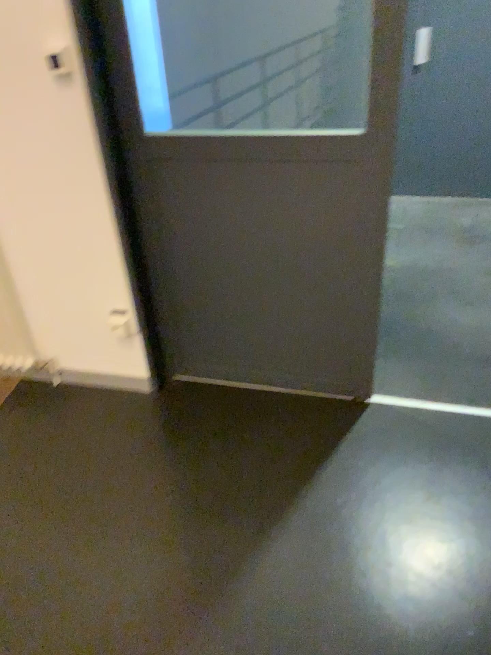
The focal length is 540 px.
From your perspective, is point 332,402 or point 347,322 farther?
point 332,402

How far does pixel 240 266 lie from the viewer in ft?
6.66

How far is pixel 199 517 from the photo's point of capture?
176 cm

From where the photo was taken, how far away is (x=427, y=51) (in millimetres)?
3508

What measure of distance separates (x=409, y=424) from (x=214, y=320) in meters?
0.86

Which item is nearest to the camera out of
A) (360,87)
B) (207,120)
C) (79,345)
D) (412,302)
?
(360,87)

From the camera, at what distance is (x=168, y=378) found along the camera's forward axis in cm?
236

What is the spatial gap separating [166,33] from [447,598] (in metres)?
1.82

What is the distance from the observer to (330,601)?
1.50 m

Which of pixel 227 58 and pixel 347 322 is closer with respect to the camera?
pixel 227 58

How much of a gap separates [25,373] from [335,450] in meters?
1.42

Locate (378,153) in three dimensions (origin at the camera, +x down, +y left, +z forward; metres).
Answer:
(-0.51, -0.41, 1.67)

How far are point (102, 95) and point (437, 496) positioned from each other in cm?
167

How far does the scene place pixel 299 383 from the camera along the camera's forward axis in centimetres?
224

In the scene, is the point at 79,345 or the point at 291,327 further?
the point at 79,345

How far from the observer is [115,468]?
1.96 metres

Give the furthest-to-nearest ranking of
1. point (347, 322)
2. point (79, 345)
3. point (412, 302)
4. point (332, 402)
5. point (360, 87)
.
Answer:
point (412, 302)
point (79, 345)
point (332, 402)
point (347, 322)
point (360, 87)

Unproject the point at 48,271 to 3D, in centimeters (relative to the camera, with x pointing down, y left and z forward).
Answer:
(-20, 78, 217)

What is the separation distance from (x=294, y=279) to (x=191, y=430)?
2.31 feet

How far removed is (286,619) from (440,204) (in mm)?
3237

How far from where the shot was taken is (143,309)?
215cm

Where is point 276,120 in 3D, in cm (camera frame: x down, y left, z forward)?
(-63, -10, 171)

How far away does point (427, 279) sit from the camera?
2980 millimetres
